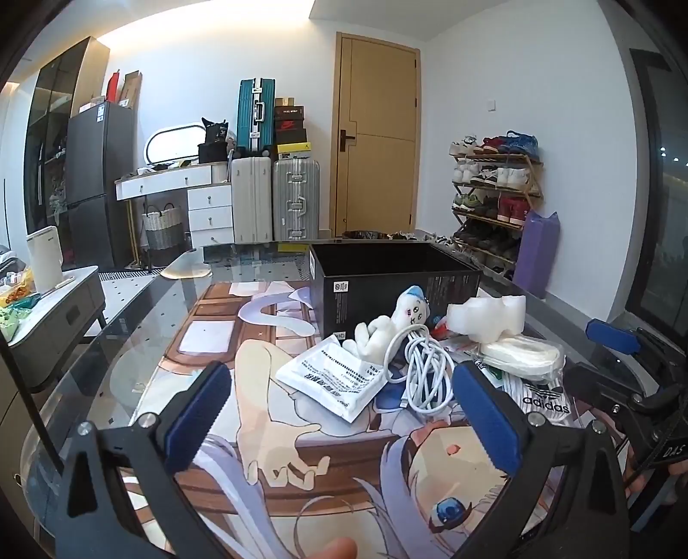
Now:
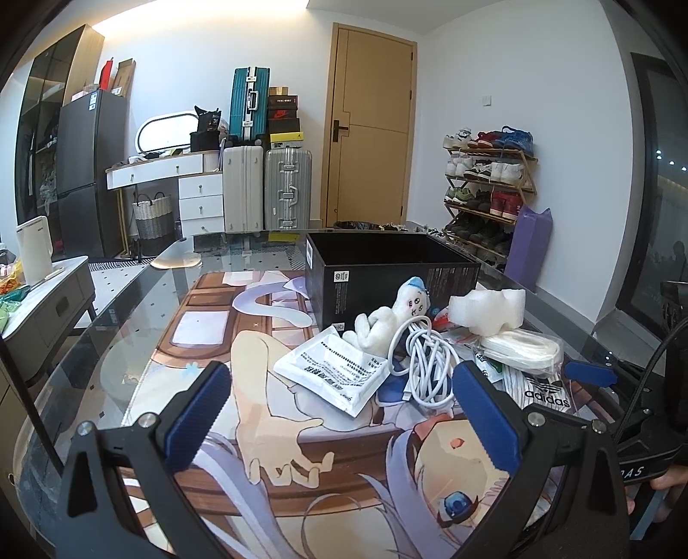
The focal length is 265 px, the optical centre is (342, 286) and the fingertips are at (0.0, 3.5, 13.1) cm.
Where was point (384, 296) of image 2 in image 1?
[387, 305]
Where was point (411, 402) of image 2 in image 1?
[408, 409]
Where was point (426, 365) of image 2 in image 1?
[422, 373]
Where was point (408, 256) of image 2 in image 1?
[411, 265]
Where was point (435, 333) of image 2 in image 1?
[433, 341]
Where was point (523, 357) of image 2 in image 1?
[522, 363]
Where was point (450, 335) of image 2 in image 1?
[450, 343]
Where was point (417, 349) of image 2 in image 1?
[416, 357]
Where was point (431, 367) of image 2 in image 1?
[425, 375]
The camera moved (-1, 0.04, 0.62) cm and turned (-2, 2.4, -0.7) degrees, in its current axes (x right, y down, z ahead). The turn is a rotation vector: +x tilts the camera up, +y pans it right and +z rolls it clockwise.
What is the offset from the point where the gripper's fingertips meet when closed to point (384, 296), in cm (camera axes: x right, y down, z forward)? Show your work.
Match in image 1: (387, 305)
Lens distortion: small
Without the rotation = (387, 305) rotated by (2, -2.4, 0.7) degrees = (375, 296)
Disparity in x = 375 - 384 = -9 px, too small to triangulate
Estimated depth ≈ 24.4 cm
Right of the camera = (x - centre x) · depth / focal length = (384 - 342) · 24.4 / 265 = 3.9 cm
Down from the camera = (y - centre y) · depth / focal length = (296 - 286) · 24.4 / 265 = 0.9 cm
Offset = (right, down, depth) - fingertips = (3.9, 0.9, 24.4) - (0.0, 3.5, 13.1) = (3.9, -2.6, 11.3) cm
Between the fingers? no
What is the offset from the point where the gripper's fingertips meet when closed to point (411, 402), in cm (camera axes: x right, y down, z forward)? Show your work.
Match in image 1: (408, 409)
Lens distortion: large, but it mostly cancels out here
Without the rotation = (408, 409) rotated by (2, -2.4, 0.7) degrees = (394, 398)
Disparity in x = 394 - 411 = -17 px
Pixels from centre = 394 - 342 = 52 px
Depth = (focal length · move right - pixels from centre · move ahead) / disparity = (265 · (-1) - 52 · 0.62) / (-17) = (-265 - 32.24) / (-17) = -297.24 / (-17) = 17.5 cm
Right of the camera ≈ 5.0 cm
Down from the camera ≈ 8.5 cm
Offset = (right, down, depth) - fingertips = (5.0, 8.5, 17.5) - (0.0, 3.5, 13.1) = (5.0, 5.0, 4.4) cm
Between the fingers? no
